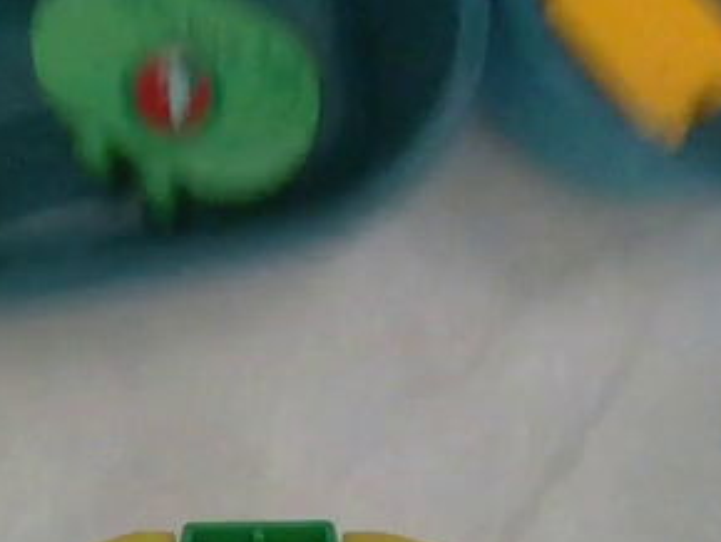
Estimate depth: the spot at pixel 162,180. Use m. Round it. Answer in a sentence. Relative to the camera, the spot at pixel 162,180 sits at a depth of 0.20 metres.
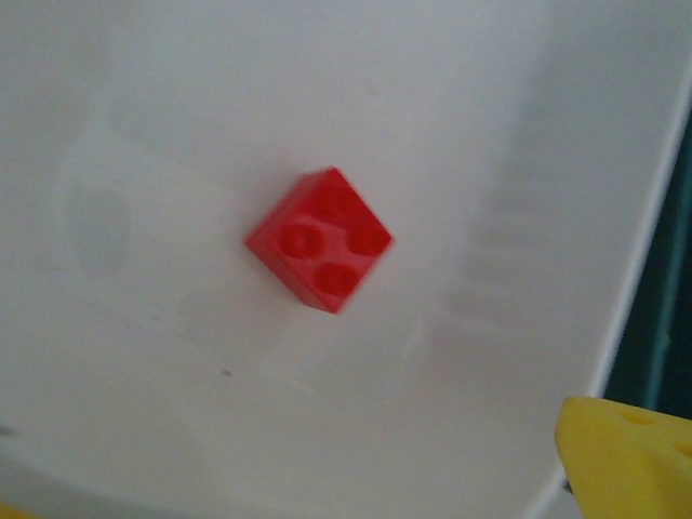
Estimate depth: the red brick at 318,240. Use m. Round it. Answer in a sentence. Relative to the camera, the red brick at 318,240 sits at a depth of 0.13 metres.
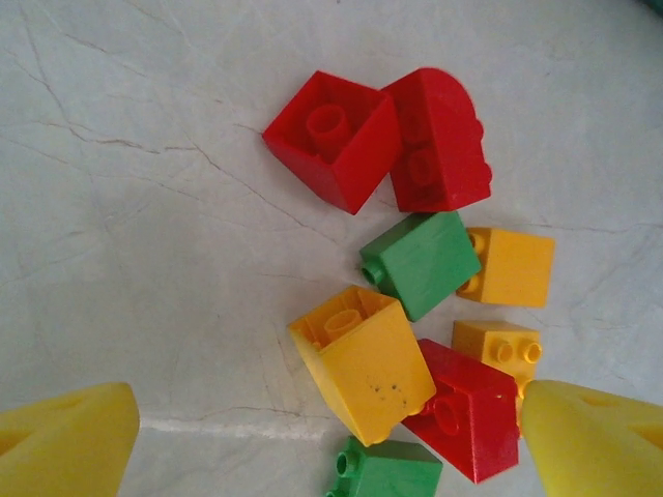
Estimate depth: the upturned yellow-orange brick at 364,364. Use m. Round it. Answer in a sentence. Relative to the camera, the upturned yellow-orange brick at 364,364 sits at a depth of 0.13 metres.
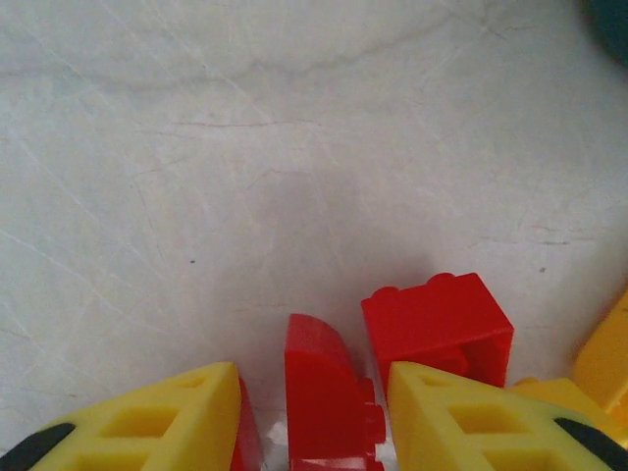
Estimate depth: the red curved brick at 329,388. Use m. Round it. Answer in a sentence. Relative to the camera, the red curved brick at 329,388 sits at a depth of 0.09 metres.
